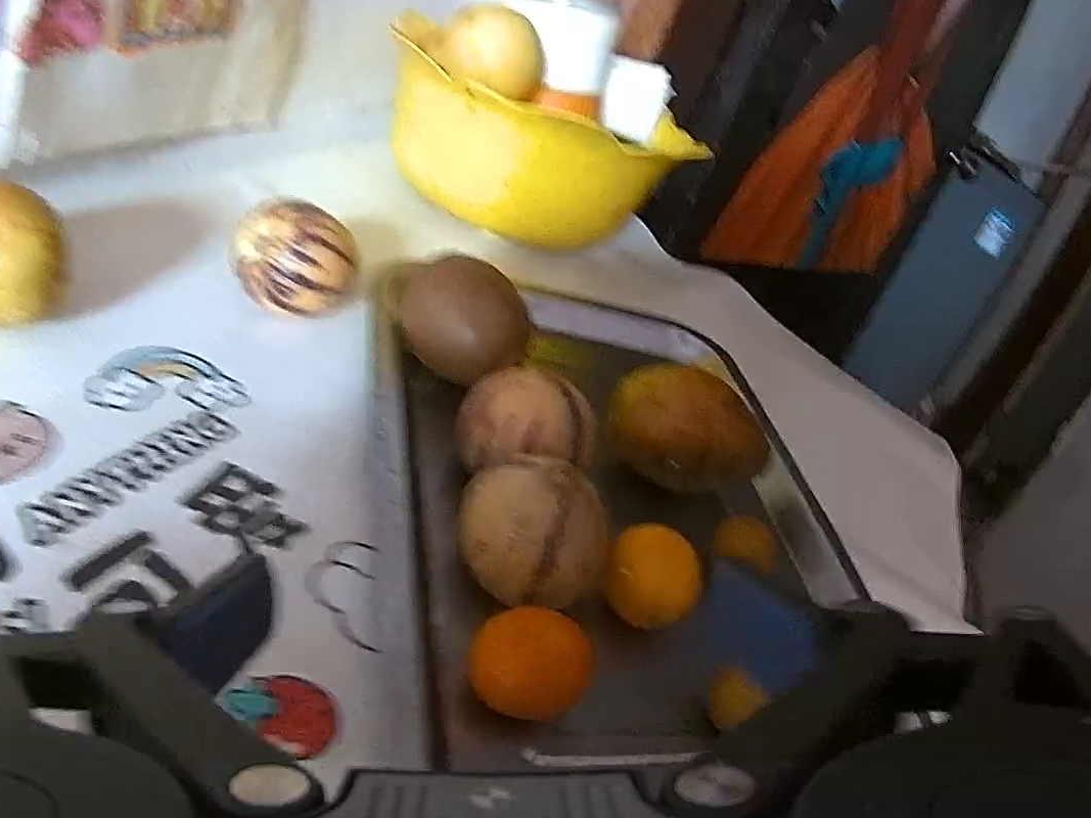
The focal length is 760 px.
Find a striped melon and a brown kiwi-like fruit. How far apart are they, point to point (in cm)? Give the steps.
Striped melon: pixel (293, 259), depth: about 29.4 cm
Brown kiwi-like fruit: pixel (465, 318), depth: about 30.7 cm
Difference across the image: about 7.3 cm
Depth difference = 30.7 - 29.4 = 1.3 cm
Distance = sqrt(difference across the image^2 + depth difference^2) = sqrt(7.3^2 + 1.3^2) = 7.4 cm
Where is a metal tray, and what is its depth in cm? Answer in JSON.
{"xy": [396, 471], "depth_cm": 25.0}
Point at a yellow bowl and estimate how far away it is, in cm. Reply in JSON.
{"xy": [527, 175], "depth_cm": 41.7}
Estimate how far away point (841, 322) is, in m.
1.339
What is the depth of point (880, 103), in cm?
90.9
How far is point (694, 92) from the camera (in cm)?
70.1
